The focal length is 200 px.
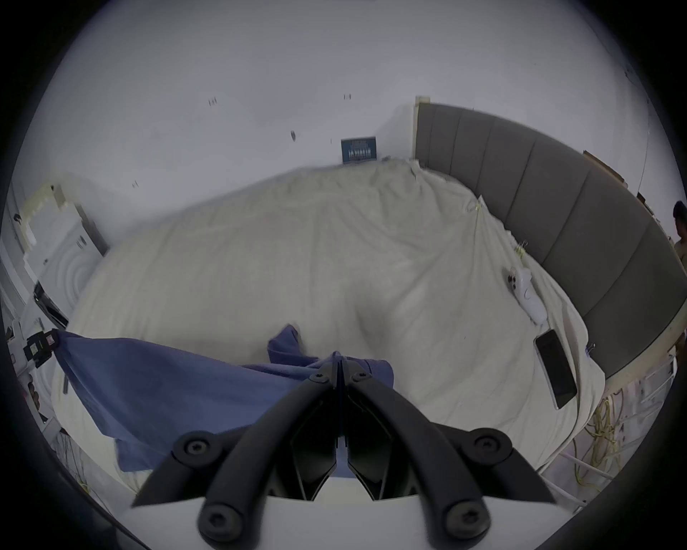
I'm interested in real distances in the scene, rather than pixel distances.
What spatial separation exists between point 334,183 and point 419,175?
31.7 centimetres

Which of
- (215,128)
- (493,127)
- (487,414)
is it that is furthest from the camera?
(215,128)

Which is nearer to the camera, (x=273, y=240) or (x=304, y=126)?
(x=273, y=240)

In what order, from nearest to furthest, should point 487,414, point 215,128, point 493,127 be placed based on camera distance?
point 487,414
point 493,127
point 215,128

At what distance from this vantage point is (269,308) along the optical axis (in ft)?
1.203

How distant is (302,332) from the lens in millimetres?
331

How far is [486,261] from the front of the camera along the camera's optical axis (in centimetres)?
37.5

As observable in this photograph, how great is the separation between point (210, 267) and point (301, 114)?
0.774 m

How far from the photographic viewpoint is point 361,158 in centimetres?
93.2

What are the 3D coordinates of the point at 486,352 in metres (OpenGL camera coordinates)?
(0.235, -0.127, -0.265)

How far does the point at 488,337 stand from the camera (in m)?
0.281

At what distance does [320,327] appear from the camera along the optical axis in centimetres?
33.5

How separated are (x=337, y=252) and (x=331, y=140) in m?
0.725

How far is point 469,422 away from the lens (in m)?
0.204

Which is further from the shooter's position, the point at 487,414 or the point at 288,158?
the point at 288,158

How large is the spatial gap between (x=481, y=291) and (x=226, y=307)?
0.514 meters

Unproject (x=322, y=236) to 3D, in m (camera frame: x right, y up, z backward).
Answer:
(-0.051, 0.094, -0.486)

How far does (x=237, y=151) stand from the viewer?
77.6cm

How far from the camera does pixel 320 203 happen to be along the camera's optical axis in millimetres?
598

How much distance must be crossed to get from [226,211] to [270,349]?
63.0 centimetres

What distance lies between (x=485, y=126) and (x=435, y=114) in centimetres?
29.3

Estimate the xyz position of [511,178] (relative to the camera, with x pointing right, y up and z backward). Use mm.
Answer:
(428, 247, -362)
